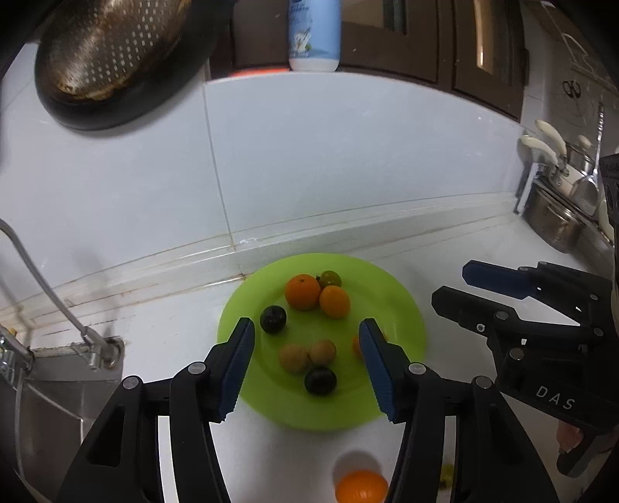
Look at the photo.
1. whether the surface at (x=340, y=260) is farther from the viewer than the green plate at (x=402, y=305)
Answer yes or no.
Yes.
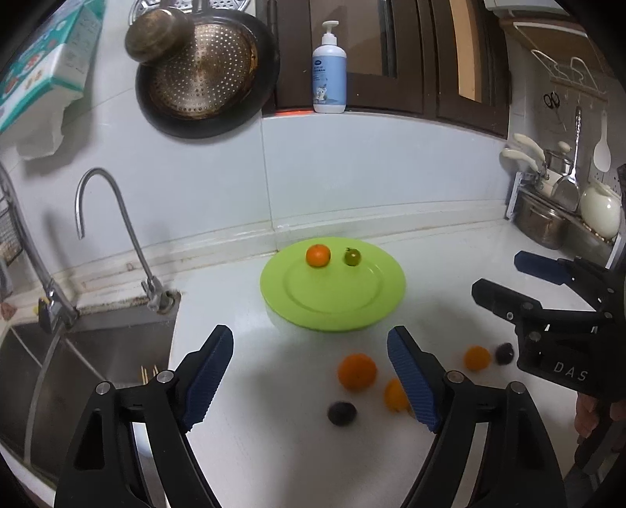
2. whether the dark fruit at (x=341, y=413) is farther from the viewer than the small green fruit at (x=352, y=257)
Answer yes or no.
No.
